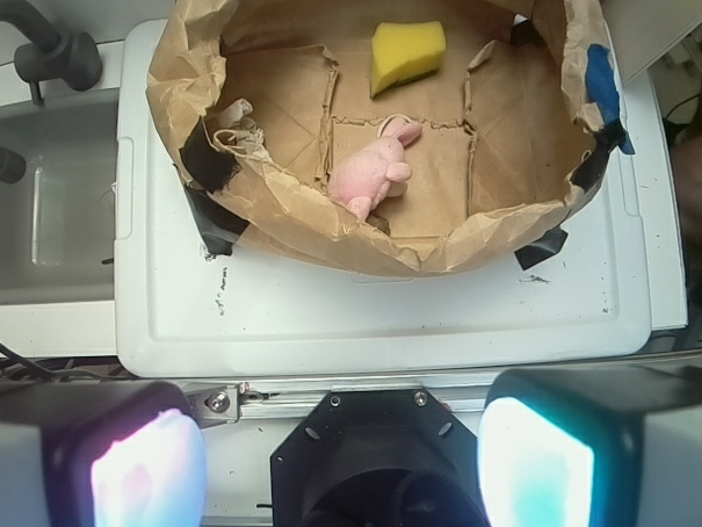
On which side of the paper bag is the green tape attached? The right side, but the tape is blue.
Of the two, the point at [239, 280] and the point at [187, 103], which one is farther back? The point at [239, 280]
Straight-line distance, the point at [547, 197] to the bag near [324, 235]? 20.0 cm
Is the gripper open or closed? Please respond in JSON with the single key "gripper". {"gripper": "open"}
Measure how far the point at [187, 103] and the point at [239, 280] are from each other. 14.1 cm
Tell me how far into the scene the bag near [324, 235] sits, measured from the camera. 16.9 cm
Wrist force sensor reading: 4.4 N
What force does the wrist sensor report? The wrist sensor reports a force of 4.4 N.
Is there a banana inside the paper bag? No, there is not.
